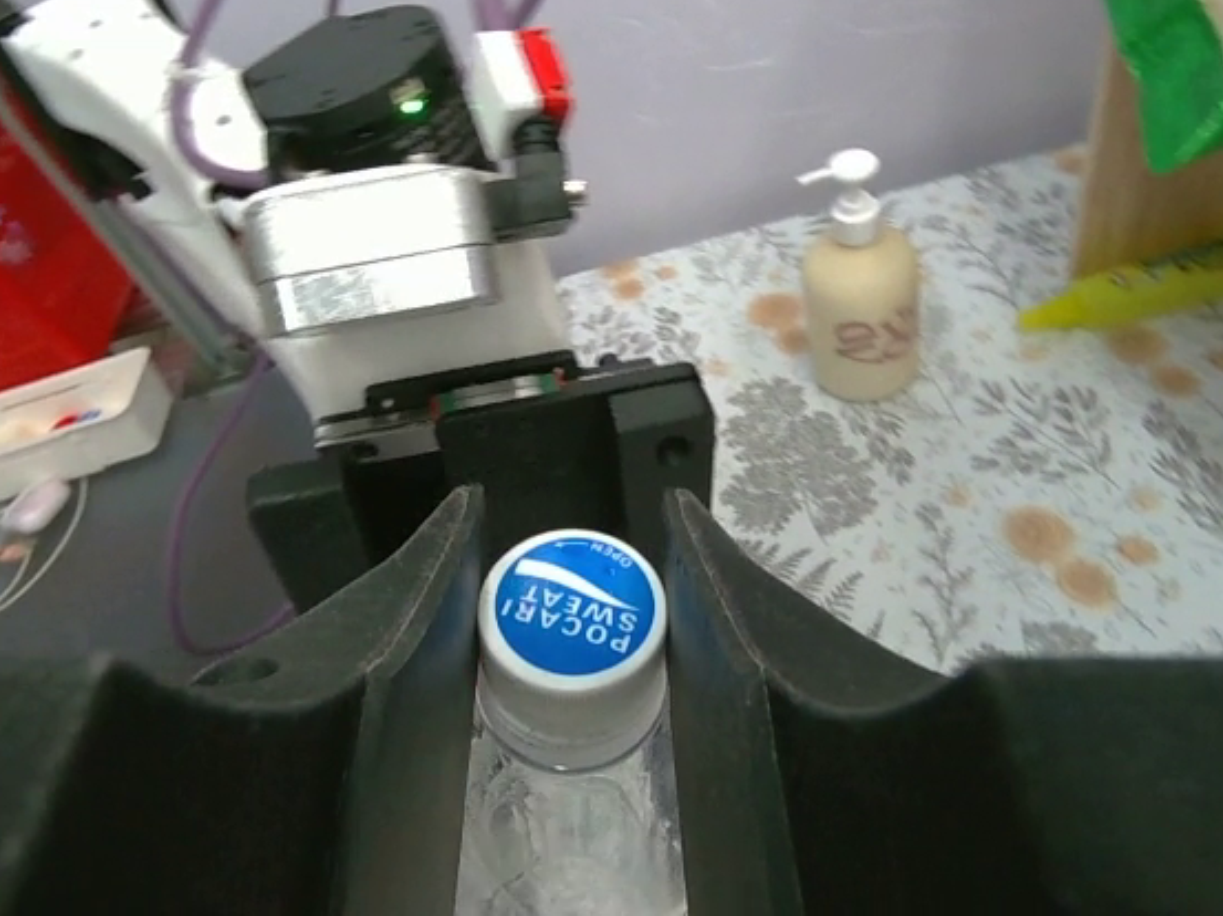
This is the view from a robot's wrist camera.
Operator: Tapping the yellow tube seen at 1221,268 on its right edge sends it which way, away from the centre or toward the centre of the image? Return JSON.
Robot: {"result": "toward the centre"}
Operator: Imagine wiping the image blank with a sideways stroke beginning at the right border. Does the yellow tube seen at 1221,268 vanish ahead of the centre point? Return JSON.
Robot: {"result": "yes"}
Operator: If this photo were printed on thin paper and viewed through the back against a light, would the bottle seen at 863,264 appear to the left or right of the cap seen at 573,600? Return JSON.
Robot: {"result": "left"}
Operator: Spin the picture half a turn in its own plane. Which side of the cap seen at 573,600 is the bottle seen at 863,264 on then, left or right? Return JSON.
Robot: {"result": "left"}
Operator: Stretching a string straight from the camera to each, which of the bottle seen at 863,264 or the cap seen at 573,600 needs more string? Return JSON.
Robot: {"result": "the bottle"}
